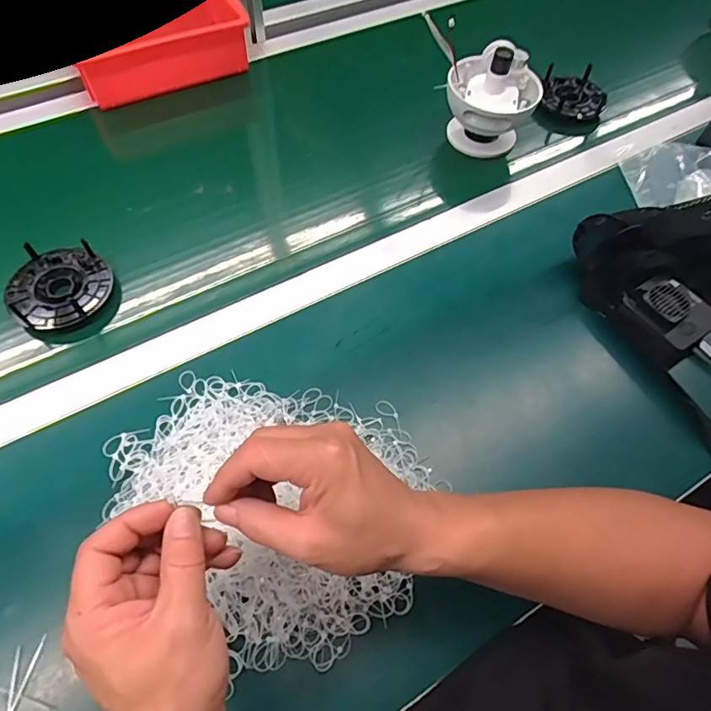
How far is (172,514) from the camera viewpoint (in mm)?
289

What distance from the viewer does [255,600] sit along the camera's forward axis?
380mm

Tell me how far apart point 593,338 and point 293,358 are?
1.035 ft

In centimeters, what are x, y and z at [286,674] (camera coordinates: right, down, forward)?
(-5.1, 23.5, 36.9)

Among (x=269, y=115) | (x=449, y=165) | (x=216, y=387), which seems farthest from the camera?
(x=269, y=115)

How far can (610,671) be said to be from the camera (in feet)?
0.94

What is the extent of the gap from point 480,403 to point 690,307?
0.23 metres

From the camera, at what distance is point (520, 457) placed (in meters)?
0.46

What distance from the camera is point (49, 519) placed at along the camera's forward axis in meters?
0.42

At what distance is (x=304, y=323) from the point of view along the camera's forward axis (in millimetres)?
517

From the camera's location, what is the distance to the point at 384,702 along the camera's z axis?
36.7 cm

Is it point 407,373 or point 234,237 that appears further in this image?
point 234,237

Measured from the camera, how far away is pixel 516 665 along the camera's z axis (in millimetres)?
343

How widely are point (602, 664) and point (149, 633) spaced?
257 millimetres

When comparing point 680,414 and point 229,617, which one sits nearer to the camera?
point 229,617

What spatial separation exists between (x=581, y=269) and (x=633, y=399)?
14.7 centimetres

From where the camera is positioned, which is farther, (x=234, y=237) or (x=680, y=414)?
(x=234, y=237)

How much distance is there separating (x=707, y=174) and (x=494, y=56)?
282 mm

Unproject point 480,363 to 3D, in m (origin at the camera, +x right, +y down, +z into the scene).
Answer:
(0.127, 0.008, 0.509)

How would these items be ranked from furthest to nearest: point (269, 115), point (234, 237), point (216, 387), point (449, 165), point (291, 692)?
point (269, 115), point (449, 165), point (234, 237), point (216, 387), point (291, 692)

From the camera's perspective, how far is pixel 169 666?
0.805ft

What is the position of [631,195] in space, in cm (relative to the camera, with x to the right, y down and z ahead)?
(33.7, -19.6, 61.0)

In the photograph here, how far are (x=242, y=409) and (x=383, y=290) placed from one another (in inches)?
7.81
